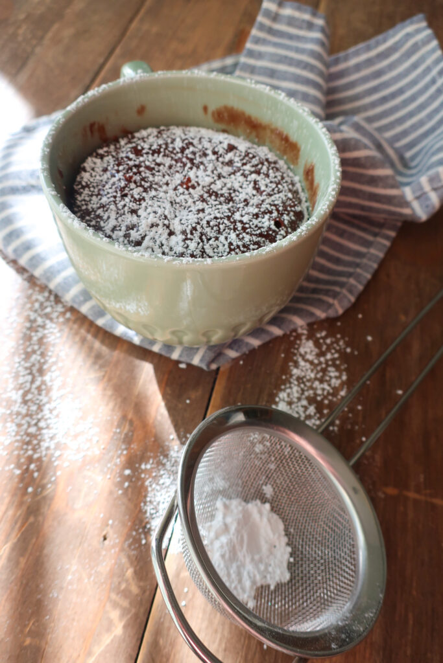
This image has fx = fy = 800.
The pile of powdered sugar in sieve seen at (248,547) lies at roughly 27.3 cm from the camera.
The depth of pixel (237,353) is 31.7 cm.
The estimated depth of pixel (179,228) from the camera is 27.8 cm.
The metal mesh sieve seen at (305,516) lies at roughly 28.4 cm from the camera.
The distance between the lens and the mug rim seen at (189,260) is 25.3 cm.
